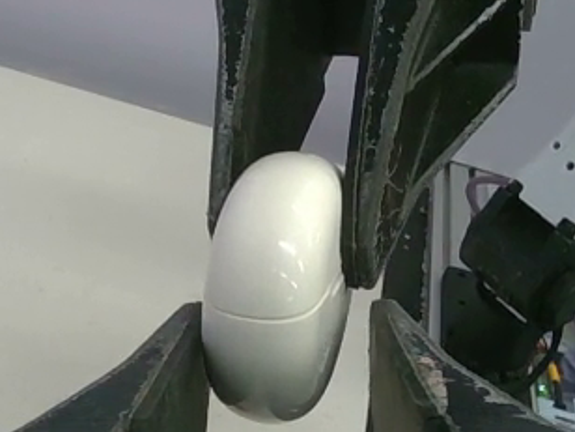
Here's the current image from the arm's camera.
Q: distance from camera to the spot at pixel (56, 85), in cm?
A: 78.1 cm.
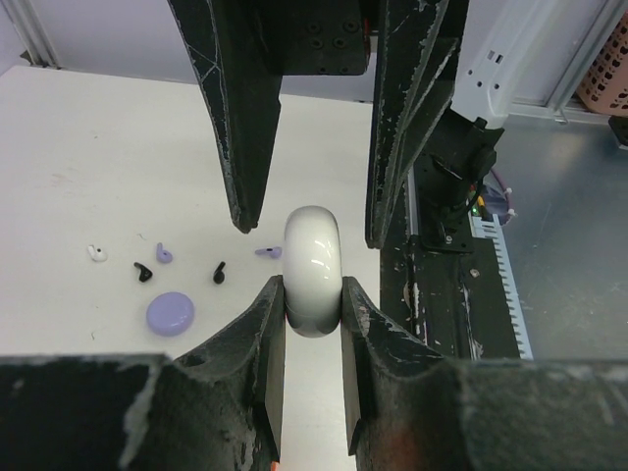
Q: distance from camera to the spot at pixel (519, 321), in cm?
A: 44.3 cm.
